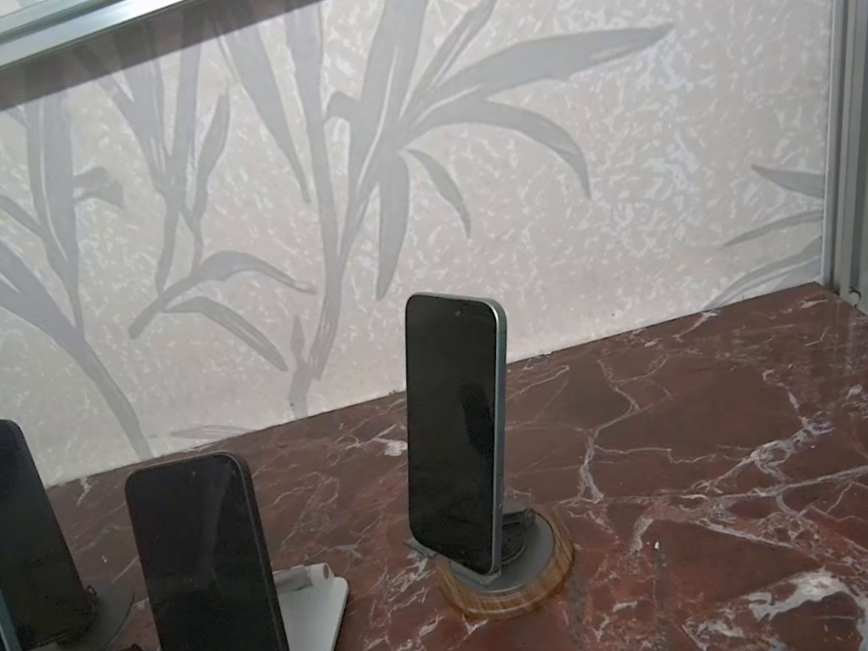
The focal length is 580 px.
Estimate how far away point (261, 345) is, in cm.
64.8
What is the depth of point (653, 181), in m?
0.572
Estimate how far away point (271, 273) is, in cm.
61.2
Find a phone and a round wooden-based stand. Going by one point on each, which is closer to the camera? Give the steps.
Phone: pixel (193, 509), depth ≈ 30.4 cm
Round wooden-based stand: pixel (493, 597), depth ≈ 35.6 cm
Comparison: 30.4 < 35.6
Closer to the camera: phone
